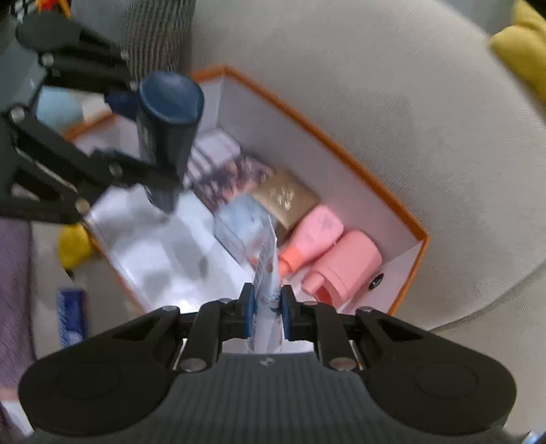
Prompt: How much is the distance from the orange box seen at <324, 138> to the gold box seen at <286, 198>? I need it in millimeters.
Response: Estimated: 64 millimeters.

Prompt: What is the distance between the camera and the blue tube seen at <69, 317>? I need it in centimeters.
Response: Approximately 18.8 centimeters.

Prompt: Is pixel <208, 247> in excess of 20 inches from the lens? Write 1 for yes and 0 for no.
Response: 0

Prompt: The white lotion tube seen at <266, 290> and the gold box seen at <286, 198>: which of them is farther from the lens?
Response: The gold box is further.

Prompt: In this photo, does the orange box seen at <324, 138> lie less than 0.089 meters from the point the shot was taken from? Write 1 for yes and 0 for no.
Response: 0

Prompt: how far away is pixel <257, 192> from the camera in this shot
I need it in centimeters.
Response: It's 22.5 centimeters away.

